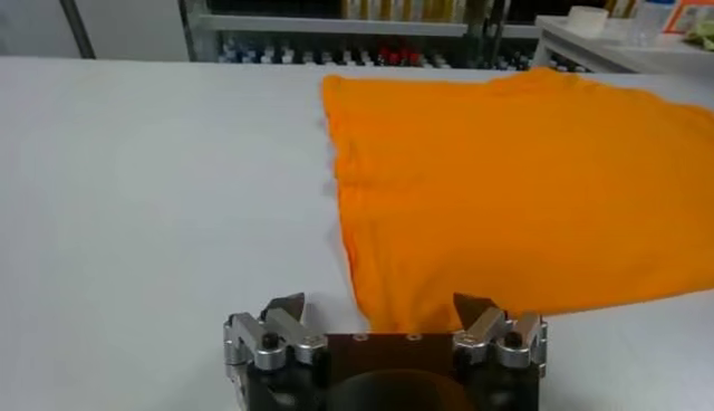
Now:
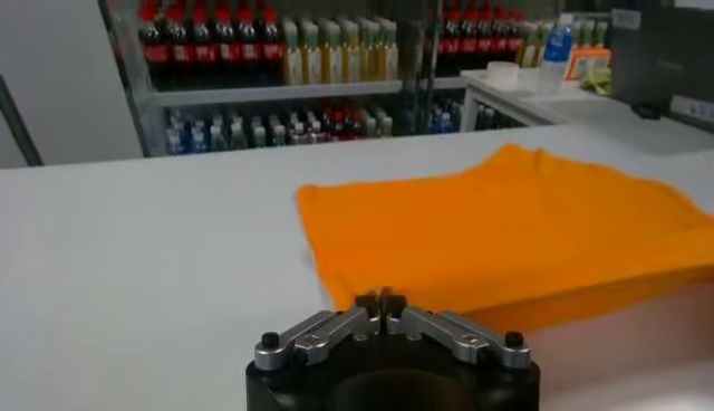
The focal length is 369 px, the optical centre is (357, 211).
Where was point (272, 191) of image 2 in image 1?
[311, 103]
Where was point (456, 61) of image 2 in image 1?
[534, 6]
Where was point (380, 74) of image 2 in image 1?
[445, 14]
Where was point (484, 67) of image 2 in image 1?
[566, 13]
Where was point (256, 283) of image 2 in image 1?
[279, 183]
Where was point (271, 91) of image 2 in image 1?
[326, 23]
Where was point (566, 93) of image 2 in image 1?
[663, 45]
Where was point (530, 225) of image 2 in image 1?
[601, 166]
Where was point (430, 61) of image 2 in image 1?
[502, 5]
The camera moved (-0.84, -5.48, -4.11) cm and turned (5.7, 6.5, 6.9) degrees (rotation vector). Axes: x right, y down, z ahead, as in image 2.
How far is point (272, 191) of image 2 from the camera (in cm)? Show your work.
In image 1: (311, 103)
Lens distortion: small
Corrected for the turn = (311, 103) rotated by (-5.7, -6.5, -6.9) degrees = (259, 149)
Parallax in y = 149 − 191 = -42 px
Pixels from centre = 149 − 211 = -62 px
Depth = (focal length × move down − pixels from centre × move ahead) ÷ parallax = (369 × (-5.48) − (-62) × (-4.11)) ÷ (-42) = (-2022.12 − 254.82) ÷ (-42) = -2276.94 ÷ (-42) = 54.2 cm
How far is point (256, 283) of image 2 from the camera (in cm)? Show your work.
In image 1: (279, 183)
Lens distortion: small
Corrected for the turn = (279, 183) rotated by (-5.7, -6.5, -6.9) degrees = (234, 232)
Parallax in y = 232 − 283 = -51 px
Pixels from centre = 232 − 211 = 21 px
Depth = (focal length × move down − pixels from centre × move ahead) ÷ parallax = (369 × (-5.48) − 21 × (-4.11)) ÷ (-51) = (-2022.12 − (-86.31)) ÷ (-51) = -1935.81 ÷ (-51) = 38.0 cm
